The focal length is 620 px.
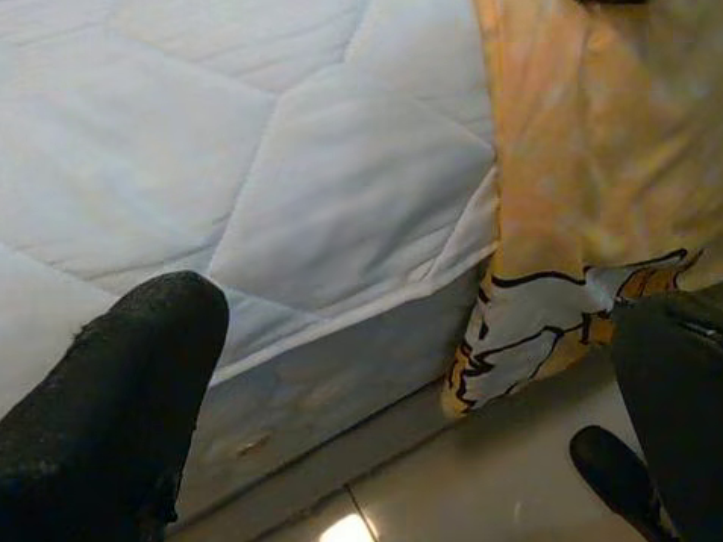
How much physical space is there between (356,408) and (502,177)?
219 mm

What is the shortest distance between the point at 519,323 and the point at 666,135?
0.137m

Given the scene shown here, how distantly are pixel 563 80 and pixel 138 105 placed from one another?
18.9cm

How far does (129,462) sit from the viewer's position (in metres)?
0.068

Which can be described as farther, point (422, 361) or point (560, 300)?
point (422, 361)

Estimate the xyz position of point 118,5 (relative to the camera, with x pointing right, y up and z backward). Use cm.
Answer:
(-11.0, 12.0, -27.4)

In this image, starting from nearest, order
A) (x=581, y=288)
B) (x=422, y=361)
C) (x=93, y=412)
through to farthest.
(x=93, y=412) < (x=581, y=288) < (x=422, y=361)

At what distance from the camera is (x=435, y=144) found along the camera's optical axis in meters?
0.272

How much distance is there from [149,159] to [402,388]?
0.273m

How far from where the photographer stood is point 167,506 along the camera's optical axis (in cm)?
7.8

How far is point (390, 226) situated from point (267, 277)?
0.060 metres

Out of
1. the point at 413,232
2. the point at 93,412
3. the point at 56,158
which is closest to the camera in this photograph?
the point at 93,412

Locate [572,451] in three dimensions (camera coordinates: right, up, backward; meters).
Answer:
(0.254, -0.219, -0.736)

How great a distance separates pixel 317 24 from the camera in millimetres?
267

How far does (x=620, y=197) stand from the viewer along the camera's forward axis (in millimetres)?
319

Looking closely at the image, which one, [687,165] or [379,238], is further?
[687,165]

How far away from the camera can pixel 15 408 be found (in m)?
0.067

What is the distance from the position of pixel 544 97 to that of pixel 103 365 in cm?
25.3

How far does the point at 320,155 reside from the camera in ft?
0.859

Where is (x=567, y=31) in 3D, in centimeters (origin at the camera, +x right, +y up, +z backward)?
(9.3, 10.8, -27.3)

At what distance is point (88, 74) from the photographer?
263 mm

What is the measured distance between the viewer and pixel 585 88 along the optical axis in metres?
0.282

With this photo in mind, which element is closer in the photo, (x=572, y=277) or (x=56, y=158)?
(x=56, y=158)
